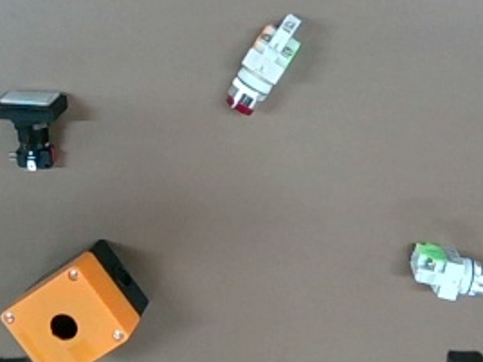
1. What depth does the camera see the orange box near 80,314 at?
0.531 metres
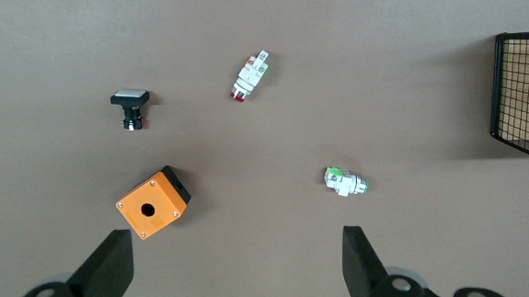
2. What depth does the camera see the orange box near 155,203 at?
0.532 metres
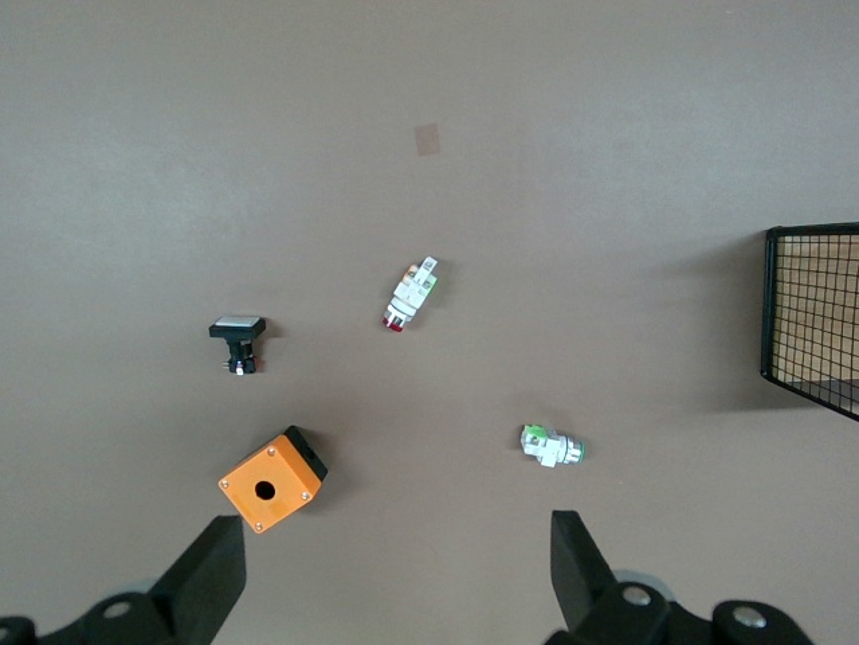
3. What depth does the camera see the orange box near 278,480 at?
0.536 metres
